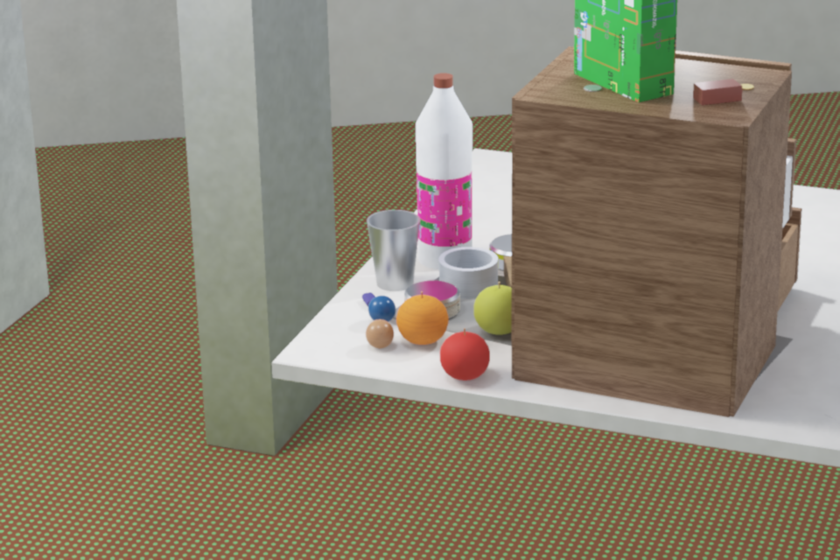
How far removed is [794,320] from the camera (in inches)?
123.45

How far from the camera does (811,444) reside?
2788mm

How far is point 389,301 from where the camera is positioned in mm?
3130

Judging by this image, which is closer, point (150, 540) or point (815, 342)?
point (815, 342)

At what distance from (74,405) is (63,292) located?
0.63 meters

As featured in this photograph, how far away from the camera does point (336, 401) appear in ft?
15.58

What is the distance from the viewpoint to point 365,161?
6.13 metres

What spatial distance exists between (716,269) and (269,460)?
1915 millimetres

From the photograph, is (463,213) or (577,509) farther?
(577,509)

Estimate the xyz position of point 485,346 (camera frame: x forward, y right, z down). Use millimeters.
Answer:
(2953, 93, 95)

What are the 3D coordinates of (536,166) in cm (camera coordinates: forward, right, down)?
(282.1, 15.9, -15.4)

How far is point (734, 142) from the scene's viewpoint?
8.840 feet

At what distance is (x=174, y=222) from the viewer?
5.73 metres

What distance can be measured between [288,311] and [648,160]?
1838 millimetres

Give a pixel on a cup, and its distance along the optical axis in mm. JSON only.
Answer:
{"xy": [394, 248], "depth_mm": 3215}

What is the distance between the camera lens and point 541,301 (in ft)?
9.52

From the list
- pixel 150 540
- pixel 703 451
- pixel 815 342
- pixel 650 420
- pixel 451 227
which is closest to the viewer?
pixel 650 420

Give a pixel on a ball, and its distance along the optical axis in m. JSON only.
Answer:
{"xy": [381, 308], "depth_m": 3.121}

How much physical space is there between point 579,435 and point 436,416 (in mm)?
331
